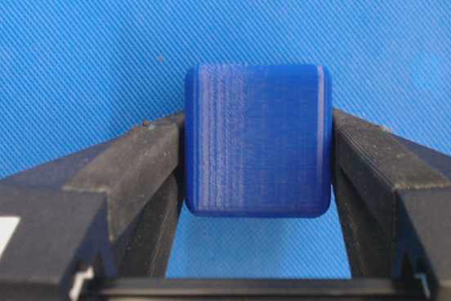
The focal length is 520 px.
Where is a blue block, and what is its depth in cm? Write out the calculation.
Location: (258, 121)
Edges: (258, 66), (258, 216)
Apparent size = 216 - 66 = 150 px
True size ≈ 3.8 cm
Depth = focal length * true size / apparent size = 520 * 3.8 / 150 = 13.2 cm
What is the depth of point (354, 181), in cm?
12.2
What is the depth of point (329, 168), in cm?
13.5
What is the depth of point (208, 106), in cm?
13.4
